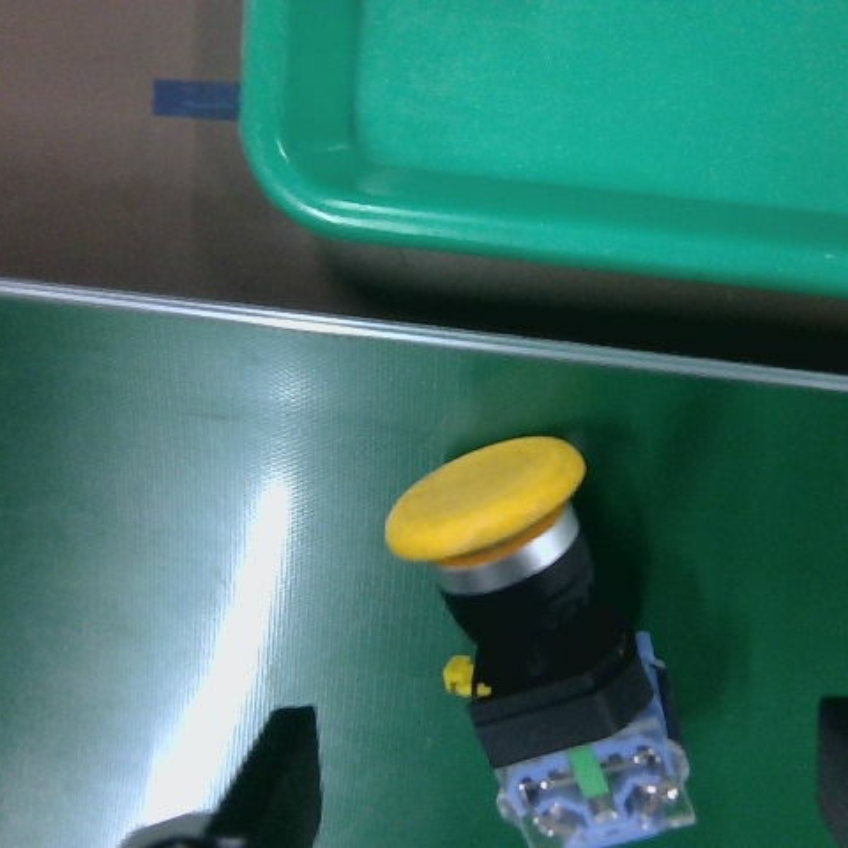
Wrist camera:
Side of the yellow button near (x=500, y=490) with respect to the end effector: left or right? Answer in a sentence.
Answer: The yellow button near (x=500, y=490) lies to the gripper's left.
